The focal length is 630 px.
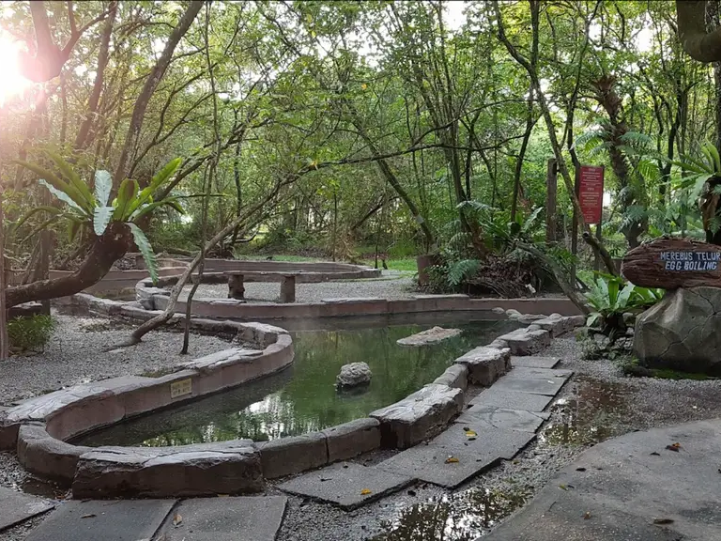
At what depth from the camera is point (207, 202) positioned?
6377mm

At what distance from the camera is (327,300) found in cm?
1018

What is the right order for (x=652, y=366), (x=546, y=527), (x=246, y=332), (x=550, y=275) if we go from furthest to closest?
(x=550, y=275), (x=246, y=332), (x=652, y=366), (x=546, y=527)

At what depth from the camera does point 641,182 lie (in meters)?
11.9

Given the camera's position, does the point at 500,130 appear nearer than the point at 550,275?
No

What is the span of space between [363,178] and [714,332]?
1294cm

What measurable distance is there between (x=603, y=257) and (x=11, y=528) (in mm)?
6272

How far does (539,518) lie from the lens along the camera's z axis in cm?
287

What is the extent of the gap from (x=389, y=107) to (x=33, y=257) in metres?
7.03

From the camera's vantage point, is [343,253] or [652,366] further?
[343,253]

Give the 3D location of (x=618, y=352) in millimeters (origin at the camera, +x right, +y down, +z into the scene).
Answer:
(2684, 855, 6527)

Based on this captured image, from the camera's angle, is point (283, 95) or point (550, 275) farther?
point (550, 275)

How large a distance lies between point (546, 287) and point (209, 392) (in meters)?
7.58

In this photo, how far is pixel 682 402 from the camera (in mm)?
4864

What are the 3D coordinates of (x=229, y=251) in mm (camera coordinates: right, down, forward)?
(-3873, -571, 18870)

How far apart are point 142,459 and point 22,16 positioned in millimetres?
2437

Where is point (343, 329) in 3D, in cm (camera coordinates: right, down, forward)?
(-24, 83, 897)

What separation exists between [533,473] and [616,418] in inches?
53.3

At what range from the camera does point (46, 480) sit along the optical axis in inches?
135

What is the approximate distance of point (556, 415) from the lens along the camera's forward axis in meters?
4.68

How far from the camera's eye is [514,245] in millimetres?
10935

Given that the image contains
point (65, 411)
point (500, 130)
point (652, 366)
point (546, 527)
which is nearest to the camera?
point (546, 527)

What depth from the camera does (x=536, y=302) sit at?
9.92 metres
